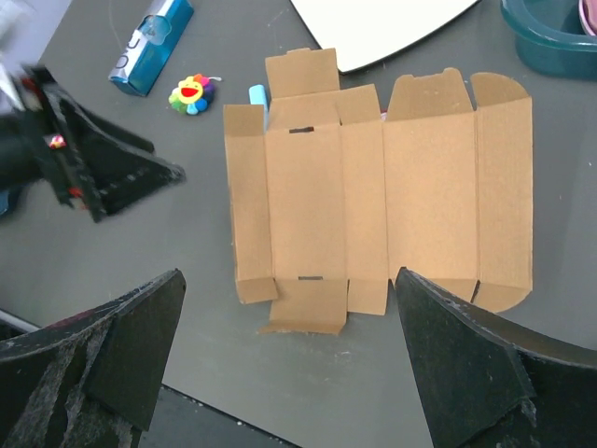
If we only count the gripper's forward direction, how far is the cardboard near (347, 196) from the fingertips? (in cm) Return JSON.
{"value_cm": 21.6}
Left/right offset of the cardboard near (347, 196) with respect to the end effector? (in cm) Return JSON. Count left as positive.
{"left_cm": -6.0}
